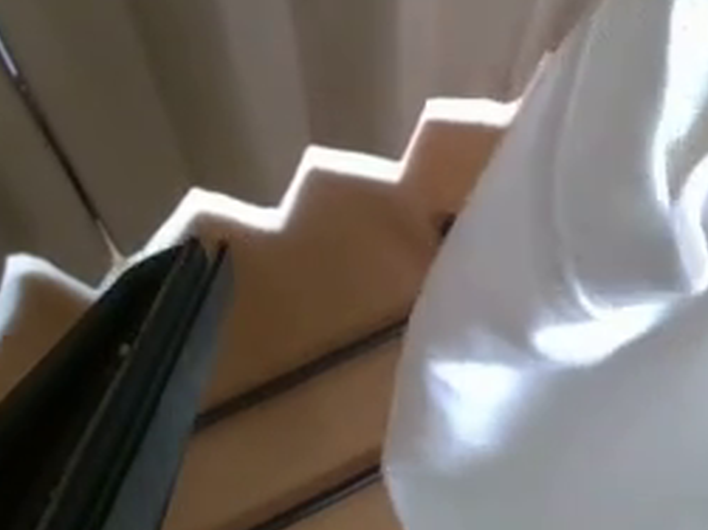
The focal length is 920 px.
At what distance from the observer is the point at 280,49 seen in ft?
3.430

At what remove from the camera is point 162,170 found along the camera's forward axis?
45.23 inches

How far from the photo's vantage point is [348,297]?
127.5 cm

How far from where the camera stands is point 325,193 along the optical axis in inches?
53.02

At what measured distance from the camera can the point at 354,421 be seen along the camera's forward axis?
1199 millimetres

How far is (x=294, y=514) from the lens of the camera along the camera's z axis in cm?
114.5

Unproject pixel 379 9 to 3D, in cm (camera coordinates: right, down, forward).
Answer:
(3.2, -28.3, 103.3)

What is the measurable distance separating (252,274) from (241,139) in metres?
0.215

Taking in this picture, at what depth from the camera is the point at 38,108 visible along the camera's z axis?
97.5 centimetres

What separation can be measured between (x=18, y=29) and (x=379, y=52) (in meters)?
0.396

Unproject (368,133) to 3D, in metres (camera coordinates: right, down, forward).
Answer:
(0.023, -0.173, 1.229)

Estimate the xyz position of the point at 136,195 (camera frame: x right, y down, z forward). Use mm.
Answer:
(-259, -83, 1171)

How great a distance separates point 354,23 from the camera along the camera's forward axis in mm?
1043

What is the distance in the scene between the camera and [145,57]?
0.985 meters

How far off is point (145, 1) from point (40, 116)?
0.167 meters

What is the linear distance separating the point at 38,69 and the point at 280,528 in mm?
590
